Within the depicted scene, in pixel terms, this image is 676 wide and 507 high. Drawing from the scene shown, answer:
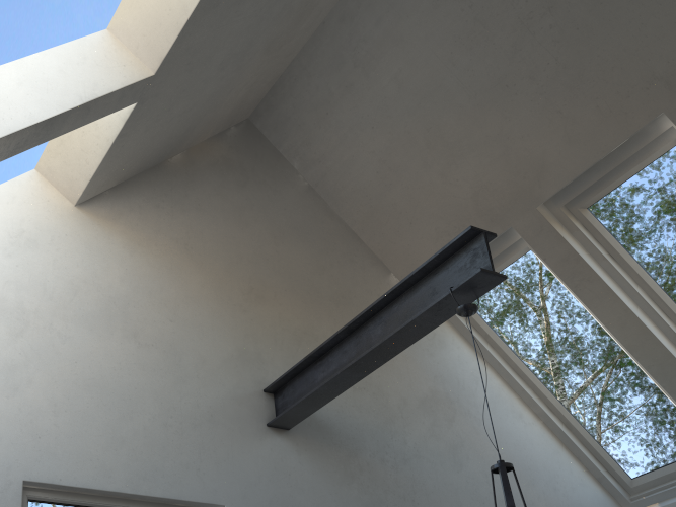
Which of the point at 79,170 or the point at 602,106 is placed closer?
the point at 79,170

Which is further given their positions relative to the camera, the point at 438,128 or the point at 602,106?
the point at 438,128

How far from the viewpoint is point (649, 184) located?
488 centimetres

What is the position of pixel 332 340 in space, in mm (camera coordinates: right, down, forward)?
(-26, 405, 4171)

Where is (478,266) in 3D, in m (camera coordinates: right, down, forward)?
(0.54, 0.06, 3.55)

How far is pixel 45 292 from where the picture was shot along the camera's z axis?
4.10m

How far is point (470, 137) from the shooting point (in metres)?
5.02

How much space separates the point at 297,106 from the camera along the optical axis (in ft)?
17.9

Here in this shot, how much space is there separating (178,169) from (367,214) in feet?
3.96

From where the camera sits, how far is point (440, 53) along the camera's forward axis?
4889 millimetres

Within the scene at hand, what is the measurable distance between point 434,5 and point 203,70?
1.28 meters

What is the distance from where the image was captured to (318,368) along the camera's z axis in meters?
4.30

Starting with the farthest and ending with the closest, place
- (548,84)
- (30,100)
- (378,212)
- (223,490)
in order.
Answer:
1. (378,212)
2. (548,84)
3. (223,490)
4. (30,100)

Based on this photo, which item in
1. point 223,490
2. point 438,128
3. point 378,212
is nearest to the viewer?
point 223,490

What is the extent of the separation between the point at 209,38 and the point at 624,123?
205 cm

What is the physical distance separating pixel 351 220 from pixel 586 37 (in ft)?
5.70

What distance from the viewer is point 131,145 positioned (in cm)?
437

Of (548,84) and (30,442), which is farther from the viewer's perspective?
(548,84)

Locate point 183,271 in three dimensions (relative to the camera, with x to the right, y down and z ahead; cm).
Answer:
(-81, 9, 468)

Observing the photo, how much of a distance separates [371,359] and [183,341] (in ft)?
3.41

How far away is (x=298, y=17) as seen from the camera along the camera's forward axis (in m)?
4.73

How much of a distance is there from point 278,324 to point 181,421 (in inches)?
36.1

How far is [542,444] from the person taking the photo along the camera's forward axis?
5.63 metres
